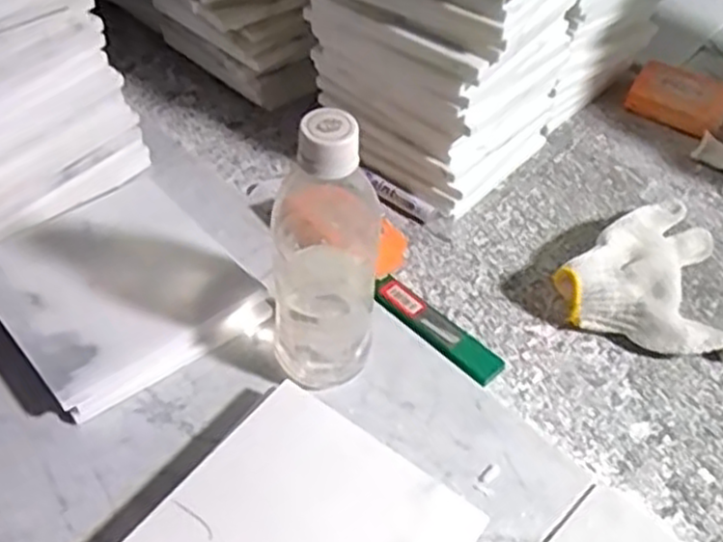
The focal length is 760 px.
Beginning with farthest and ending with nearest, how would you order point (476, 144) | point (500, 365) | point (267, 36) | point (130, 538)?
point (267, 36), point (476, 144), point (500, 365), point (130, 538)

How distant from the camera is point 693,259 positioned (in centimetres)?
63.3

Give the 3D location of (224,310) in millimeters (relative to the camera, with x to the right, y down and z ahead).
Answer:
(-96, 27, 534)

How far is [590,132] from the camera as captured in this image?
757mm

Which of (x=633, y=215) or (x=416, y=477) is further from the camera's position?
(x=633, y=215)

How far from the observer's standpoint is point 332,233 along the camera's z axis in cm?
48.5

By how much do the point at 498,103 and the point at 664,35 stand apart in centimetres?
37.2

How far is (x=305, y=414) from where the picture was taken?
1.552 feet

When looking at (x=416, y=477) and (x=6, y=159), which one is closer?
(x=416, y=477)

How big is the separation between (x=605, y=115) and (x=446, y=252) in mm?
271

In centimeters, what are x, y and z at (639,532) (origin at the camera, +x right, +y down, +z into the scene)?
(16.9, 15.9, 46.4)

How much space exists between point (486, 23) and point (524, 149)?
21.0 centimetres

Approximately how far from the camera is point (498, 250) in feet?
2.098

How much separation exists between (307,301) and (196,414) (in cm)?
11.6

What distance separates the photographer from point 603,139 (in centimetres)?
74.9

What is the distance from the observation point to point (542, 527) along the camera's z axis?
466 millimetres

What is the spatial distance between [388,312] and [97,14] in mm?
309

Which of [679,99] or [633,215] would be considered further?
[679,99]

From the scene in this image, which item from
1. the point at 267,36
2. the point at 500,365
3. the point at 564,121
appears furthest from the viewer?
the point at 564,121

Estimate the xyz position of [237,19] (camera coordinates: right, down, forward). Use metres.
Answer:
(-0.108, -0.219, 0.666)

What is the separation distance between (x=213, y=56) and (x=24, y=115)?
225 millimetres

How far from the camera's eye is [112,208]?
1.901 feet

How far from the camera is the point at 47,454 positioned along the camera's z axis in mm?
480
